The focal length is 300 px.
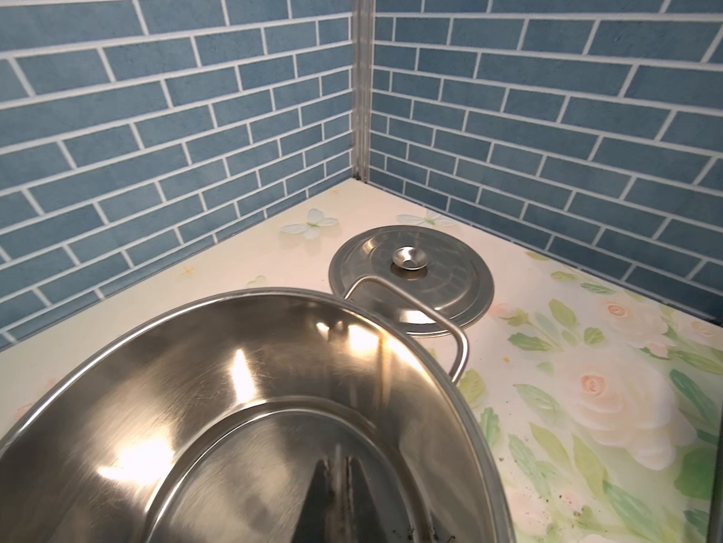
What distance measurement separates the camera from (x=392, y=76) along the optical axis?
2.136 ft

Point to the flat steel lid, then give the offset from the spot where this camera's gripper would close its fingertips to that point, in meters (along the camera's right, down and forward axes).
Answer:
(445, 281), offset (0.135, -0.039, 0.389)

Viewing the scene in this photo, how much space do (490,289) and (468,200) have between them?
251 mm

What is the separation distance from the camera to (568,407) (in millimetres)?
353

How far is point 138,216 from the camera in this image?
1.554 ft

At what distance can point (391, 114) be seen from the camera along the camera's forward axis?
0.692 meters

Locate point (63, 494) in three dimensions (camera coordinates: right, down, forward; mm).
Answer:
(-182, 127, 163)

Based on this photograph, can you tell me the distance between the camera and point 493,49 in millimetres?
526

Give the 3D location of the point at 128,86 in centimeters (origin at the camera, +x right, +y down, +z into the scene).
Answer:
(-32.0, -23.6, 40.7)

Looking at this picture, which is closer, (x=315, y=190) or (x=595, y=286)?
(x=595, y=286)

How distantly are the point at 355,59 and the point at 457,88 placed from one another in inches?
9.20

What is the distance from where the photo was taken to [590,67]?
46.5 centimetres

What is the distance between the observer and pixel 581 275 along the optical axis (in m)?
0.519

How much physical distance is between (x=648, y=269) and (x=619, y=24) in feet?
1.097

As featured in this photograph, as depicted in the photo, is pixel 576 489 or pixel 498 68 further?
pixel 498 68

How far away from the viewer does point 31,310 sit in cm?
41.2

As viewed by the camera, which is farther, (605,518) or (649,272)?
(649,272)

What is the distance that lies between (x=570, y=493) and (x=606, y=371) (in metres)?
0.162
